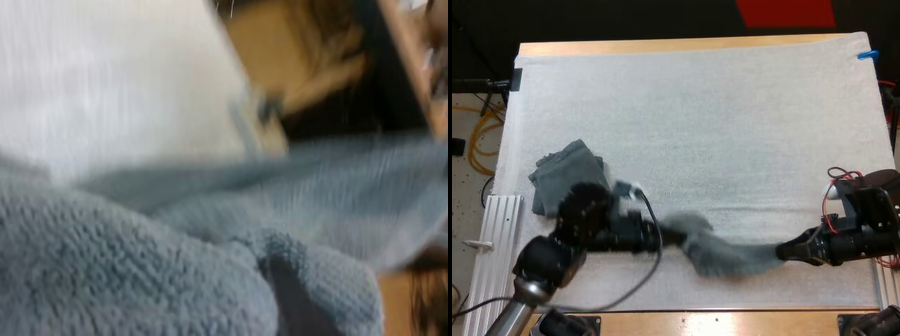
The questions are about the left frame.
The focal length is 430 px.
What's the distance to the spot at pixel (96, 105) from the camera position?
A: 0.190 m
B: 0.379 m
C: 0.048 m
D: 0.095 m
Answer: B
which one is more distant the spot at pixel (129, 79) or the spot at pixel (191, 17)
A: the spot at pixel (191, 17)
B: the spot at pixel (129, 79)
Answer: A
Judge whether the spot at pixel (136, 126) lies more than 1 m away from the camera.
A: No
B: Yes
Answer: A
In this picture, how far from the camera is the spot at pixel (229, 153)?
A: 0.531 m
B: 1.150 m
C: 2.492 m
Answer: A
How far apart, point to point, are the spot at pixel (191, 17) and the spot at pixel (42, 55)?
A: 0.258 m
B: 0.497 m
Answer: A
